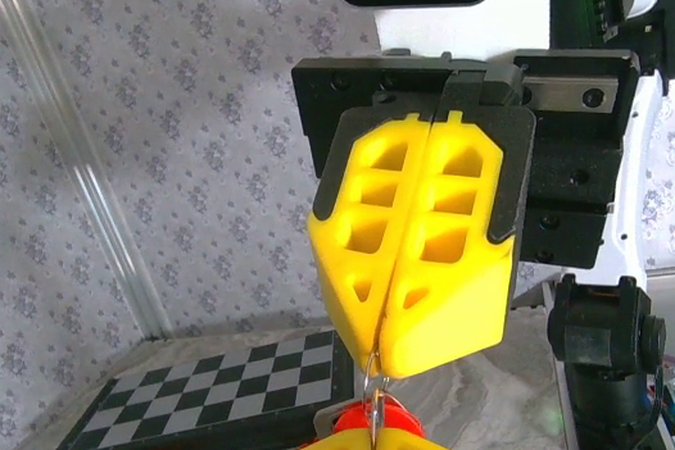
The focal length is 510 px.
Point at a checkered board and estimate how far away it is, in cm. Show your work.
Pixel: (245, 401)
Endpoints: (62, 442), (352, 379)
Size in pixels = sqrt((352 - 62)^2 + (442 - 379)^2) = 297 px
Real size ≈ 35.8 cm
Depth = focal length * real size / size in pixels = 510 * 35.8 / 297 = 61.5 cm
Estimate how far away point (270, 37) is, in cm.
73.0
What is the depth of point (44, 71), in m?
0.82
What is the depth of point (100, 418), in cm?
63.5
